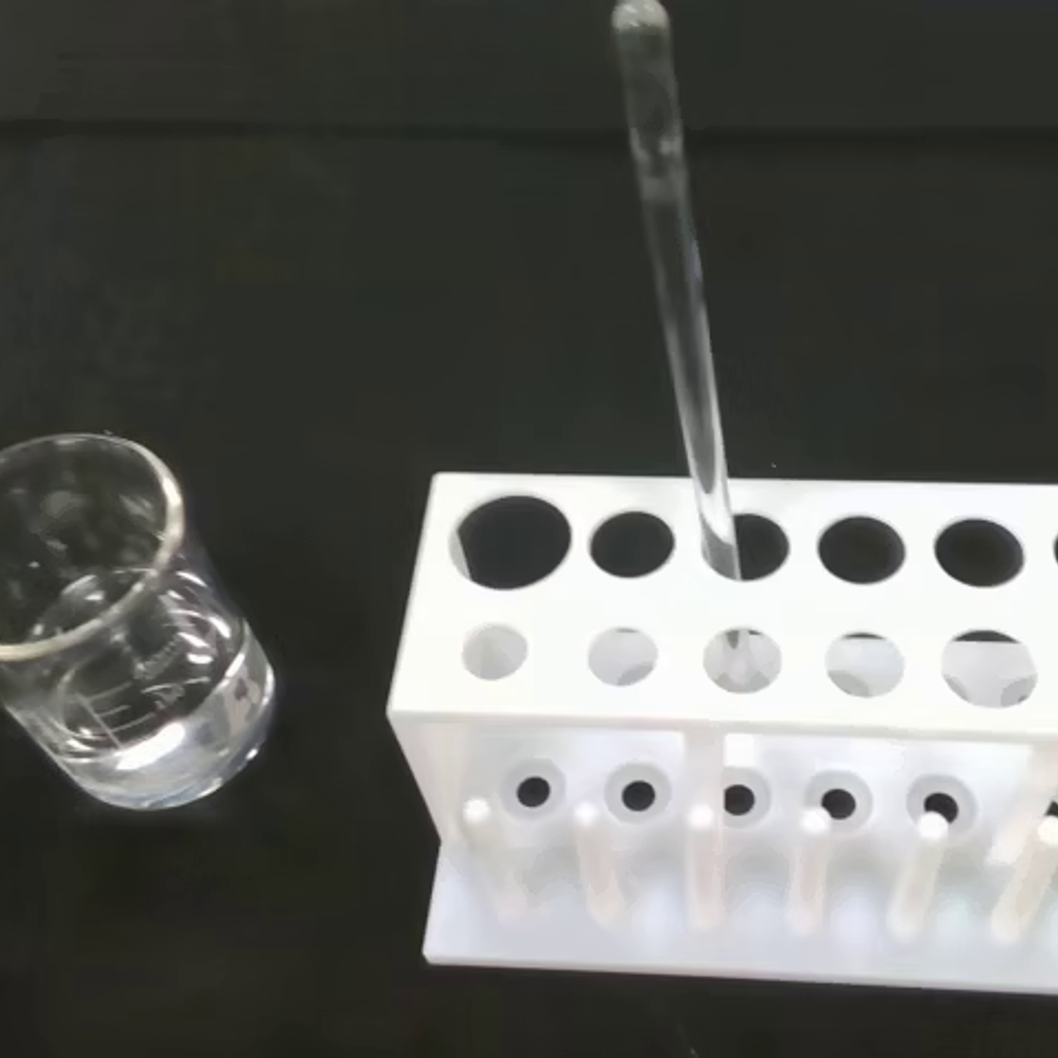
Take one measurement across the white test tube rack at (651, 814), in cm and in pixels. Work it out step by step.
Actual size ≈ 13.1 cm
Opposite edges: (859, 981), (874, 483)
Size in the image = sqrt((874 - 859)^2 + (981 - 483)^2) = 498 px
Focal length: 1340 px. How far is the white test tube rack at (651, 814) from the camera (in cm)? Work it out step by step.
Depth = focal length * actual size / size in the image = 1340 * 13.1 / 498 = 35.2 cm
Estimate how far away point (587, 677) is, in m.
0.31
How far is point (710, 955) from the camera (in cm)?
35.8
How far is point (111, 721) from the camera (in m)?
0.35
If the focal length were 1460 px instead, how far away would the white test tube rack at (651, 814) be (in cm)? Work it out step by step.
Depth = focal length * actual size / size in the image = 1460 * 13.1 / 498 = 38.4 cm
